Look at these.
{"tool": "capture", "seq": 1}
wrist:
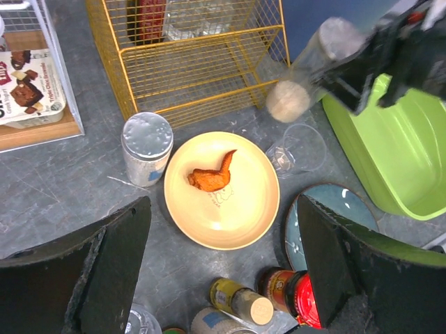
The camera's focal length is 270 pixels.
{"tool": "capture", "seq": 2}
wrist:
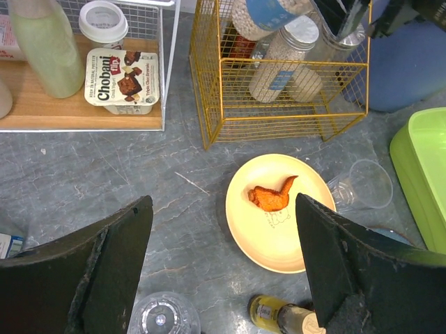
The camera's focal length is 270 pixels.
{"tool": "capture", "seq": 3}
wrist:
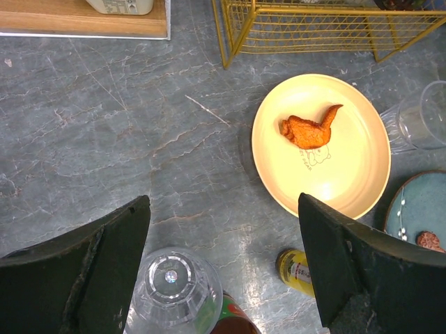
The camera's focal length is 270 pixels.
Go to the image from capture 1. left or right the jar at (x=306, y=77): Right
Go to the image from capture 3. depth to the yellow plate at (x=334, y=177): 0.371 meters
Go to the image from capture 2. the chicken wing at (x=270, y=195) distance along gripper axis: 0.175 meters
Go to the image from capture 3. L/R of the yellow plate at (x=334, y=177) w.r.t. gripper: Right
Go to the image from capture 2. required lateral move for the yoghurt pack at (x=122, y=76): Left
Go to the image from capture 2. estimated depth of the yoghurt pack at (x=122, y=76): 0.430 meters
